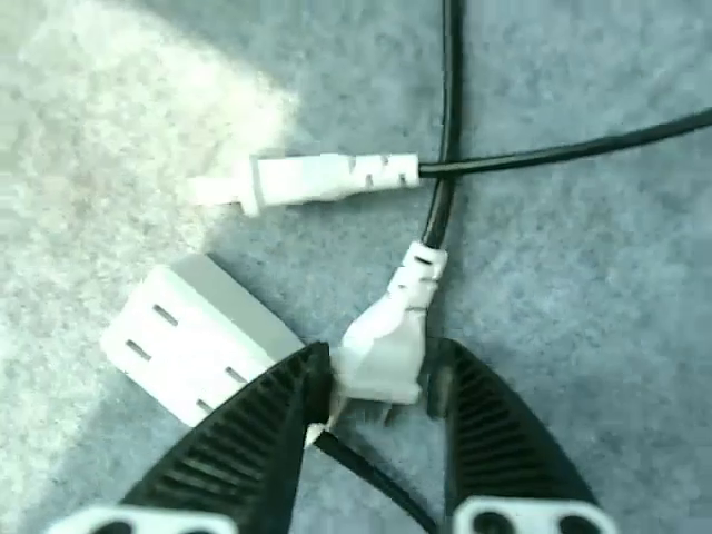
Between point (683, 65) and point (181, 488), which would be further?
point (683, 65)

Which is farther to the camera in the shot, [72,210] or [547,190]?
[72,210]

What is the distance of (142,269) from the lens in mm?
152

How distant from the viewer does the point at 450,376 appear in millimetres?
113

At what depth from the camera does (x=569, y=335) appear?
138 millimetres

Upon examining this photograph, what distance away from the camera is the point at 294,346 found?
14.3cm

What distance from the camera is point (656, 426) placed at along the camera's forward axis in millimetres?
140

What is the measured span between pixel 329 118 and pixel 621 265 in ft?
0.28

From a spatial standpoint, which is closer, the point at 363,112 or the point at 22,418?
the point at 363,112

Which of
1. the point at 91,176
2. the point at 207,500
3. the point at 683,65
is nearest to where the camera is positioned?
the point at 207,500

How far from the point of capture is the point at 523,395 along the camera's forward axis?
14.3cm

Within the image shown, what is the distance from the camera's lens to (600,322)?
5.36 inches

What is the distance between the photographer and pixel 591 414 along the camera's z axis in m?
0.14

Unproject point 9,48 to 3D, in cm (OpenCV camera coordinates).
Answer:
(-10.4, -6.3, 14.3)

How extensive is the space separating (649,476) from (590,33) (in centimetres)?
12.1

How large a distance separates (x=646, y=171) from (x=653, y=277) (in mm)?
28

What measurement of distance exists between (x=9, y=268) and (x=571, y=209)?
6.61 inches

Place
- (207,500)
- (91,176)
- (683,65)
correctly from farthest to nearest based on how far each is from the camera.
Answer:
(91,176) → (683,65) → (207,500)

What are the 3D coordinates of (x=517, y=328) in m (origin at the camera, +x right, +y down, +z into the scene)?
(0.041, 0.017, 0.139)

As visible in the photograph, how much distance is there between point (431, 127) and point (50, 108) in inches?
4.34

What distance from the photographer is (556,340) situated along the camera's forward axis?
0.455ft

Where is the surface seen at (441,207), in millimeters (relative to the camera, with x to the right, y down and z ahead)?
(18, -15, 128)

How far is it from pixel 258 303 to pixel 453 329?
2.24 inches
